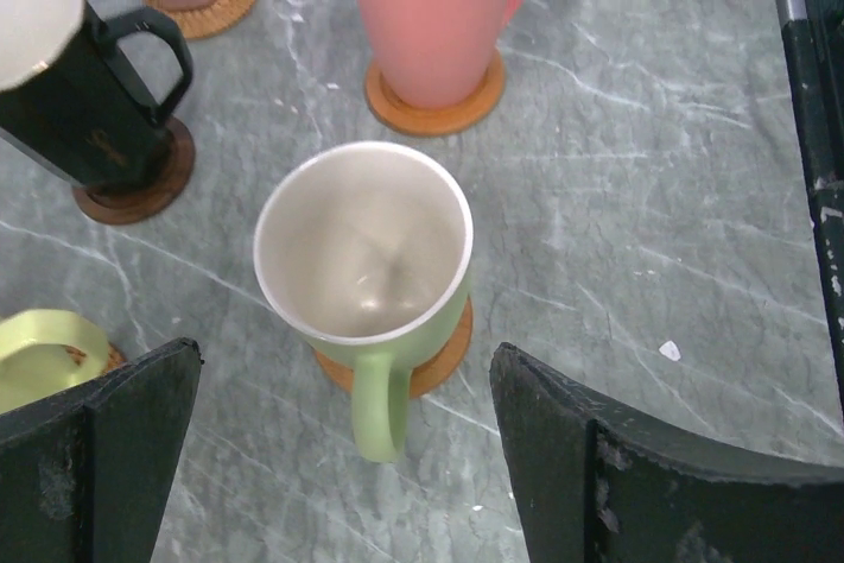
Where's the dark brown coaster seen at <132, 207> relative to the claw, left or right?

Left.

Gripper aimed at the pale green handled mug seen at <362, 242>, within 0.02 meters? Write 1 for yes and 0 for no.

0

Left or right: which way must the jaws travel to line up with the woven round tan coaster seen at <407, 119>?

Right.

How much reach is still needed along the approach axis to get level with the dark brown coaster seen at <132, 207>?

Around 17.0 centimeters.

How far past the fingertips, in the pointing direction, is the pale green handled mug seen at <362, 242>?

Around 9.0 centimeters.

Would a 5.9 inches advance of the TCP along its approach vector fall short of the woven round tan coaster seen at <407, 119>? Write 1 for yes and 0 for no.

1

